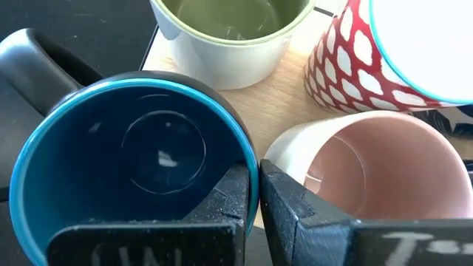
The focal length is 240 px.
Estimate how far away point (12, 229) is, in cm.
22.8
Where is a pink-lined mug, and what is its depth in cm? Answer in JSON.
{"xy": [372, 159], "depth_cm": 19.5}
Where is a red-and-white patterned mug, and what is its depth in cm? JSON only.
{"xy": [377, 67], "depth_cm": 11.1}
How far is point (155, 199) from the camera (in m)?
0.141
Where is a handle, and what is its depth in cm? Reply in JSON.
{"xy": [46, 73], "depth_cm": 10.1}
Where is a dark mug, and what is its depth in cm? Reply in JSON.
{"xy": [131, 148], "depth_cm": 14.1}
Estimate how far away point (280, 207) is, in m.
0.069
